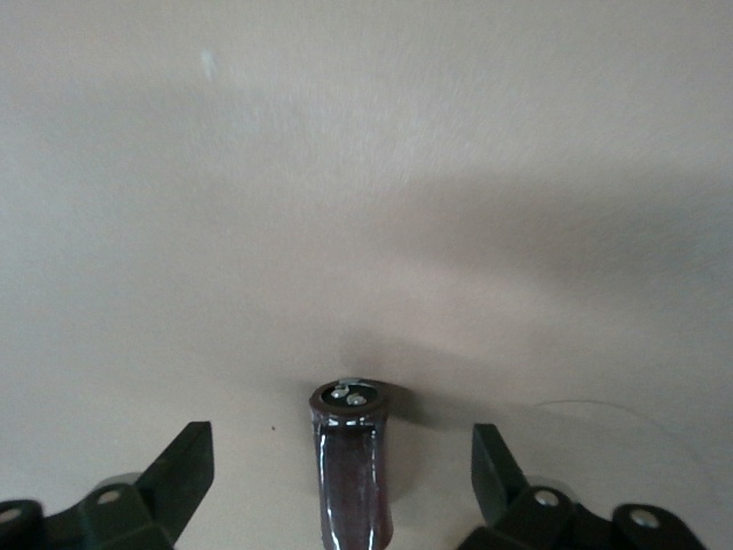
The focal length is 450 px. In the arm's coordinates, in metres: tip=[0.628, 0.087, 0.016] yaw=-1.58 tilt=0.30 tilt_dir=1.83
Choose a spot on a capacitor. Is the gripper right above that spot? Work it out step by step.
Capacitor: at (349, 458)
Going straight down, the gripper lands at: (342, 447)
Offset right in the image ≈ 0.006 m
Offset up in the image ≈ 0.001 m
Image right, in the arm's axes = (cos(yaw), sin(yaw)) = (cos(-1.58), sin(-1.58)) = (-0.009, -1.000)
Image up, in the arm's axes = (-sin(yaw), cos(yaw)) = (1.000, -0.009)
Move = offset right × image right + offset up × image up = 0.006 × (-0.009, -1.000) + 0.001 × (1.000, -0.009) = (0.001, -0.006) m
Target = tip + move = (0.628, 0.087) + (0.001, -0.006) = (0.629, 0.081) m
Distance to move = √(0.001² + (-0.006)²) = 0.006 m
Lined up (within 0.02 m)? 0.006 < 0.02, so yes
